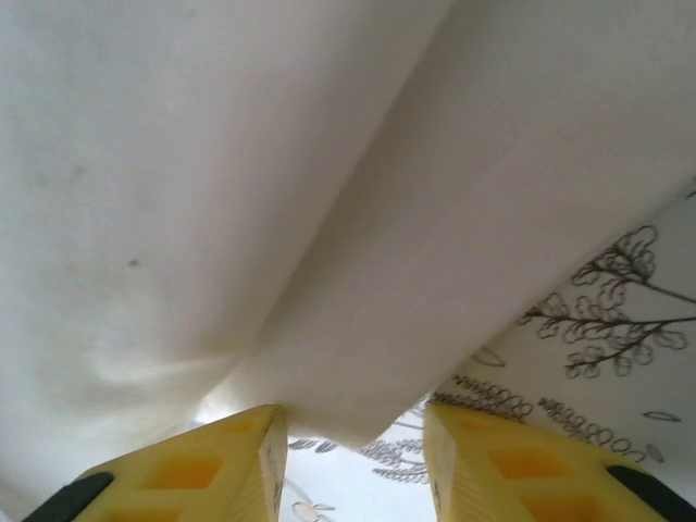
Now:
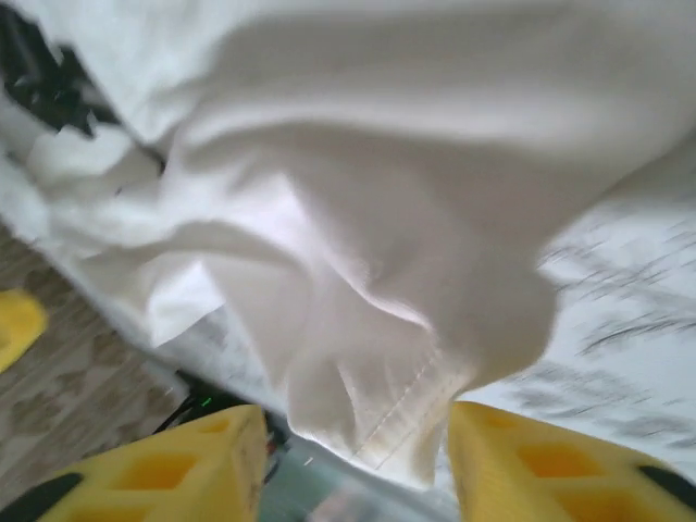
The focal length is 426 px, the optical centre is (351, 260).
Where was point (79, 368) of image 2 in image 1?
out of view
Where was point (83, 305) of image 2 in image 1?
out of view
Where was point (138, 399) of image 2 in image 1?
out of view
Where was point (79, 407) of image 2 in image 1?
out of view
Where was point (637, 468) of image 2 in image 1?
on the gripper
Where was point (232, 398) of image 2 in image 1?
out of view
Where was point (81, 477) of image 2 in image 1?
on the gripper
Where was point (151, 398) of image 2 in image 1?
out of view
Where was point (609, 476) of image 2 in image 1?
on the gripper
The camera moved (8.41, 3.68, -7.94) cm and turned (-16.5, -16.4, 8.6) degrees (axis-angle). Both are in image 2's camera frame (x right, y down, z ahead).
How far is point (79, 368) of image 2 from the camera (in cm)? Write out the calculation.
Same point in image 1: out of view, so can't triangulate
Depth by eye ≈ 68.3 cm
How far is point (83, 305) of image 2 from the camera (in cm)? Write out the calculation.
Same point in image 1: out of view, so can't triangulate
Depth by eye ≈ 68.2 cm
